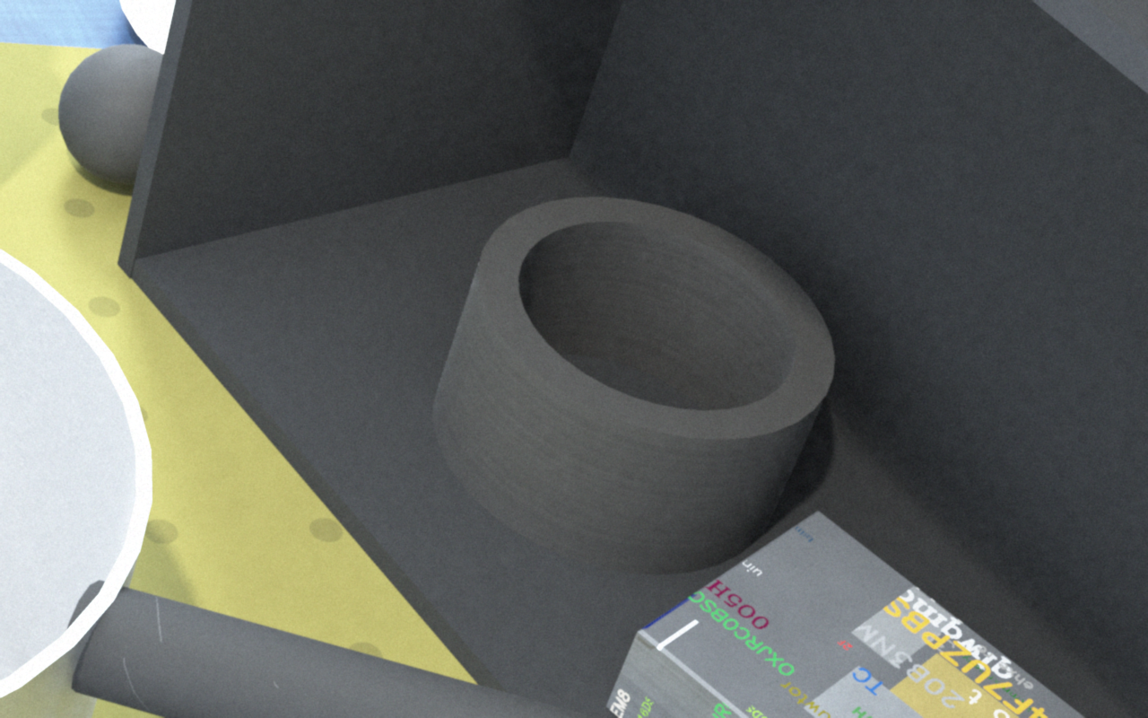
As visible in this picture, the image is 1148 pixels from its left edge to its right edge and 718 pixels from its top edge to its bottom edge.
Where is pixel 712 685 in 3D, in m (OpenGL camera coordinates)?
(0.032, -0.076, -0.617)

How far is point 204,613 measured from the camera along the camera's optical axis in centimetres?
50.2

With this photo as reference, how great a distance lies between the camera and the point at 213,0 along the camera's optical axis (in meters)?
0.676

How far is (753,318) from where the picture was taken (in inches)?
28.26

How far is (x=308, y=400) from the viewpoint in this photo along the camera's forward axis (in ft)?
2.290

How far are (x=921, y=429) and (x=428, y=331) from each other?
14.0 cm

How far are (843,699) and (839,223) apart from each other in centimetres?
16.5

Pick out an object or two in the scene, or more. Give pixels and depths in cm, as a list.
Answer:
- ball (109, 109): 73.1 cm

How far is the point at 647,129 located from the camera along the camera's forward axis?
791mm

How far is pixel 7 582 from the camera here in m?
0.605

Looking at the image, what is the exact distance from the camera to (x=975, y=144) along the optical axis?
2.279 ft

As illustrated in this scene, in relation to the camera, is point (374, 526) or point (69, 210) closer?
point (374, 526)

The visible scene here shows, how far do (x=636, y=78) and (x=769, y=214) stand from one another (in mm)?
64

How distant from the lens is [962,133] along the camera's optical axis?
697 millimetres

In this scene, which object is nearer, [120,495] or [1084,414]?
[120,495]

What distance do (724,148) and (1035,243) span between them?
0.116 metres

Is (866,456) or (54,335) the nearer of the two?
(54,335)

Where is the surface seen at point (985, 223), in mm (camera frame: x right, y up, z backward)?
(109, 36, -698)
